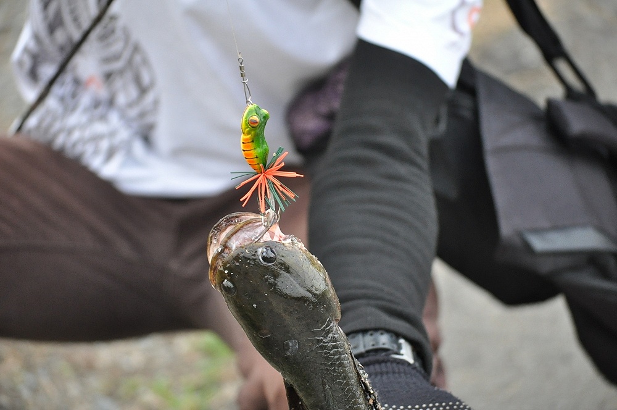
Prompt: depth from camera for the lure body
Response: About 618 millimetres

Prompt: depth from camera for the fishing lure at (262,164)
Response: About 635 millimetres

Prompt: depth from camera for the black arm sleeve
Response: About 831 millimetres

Prompt: depth from camera for pixel (254,63)
Response: About 1033 millimetres

Prompt: depth from camera for pixel (184,135)
Response: About 1087 millimetres

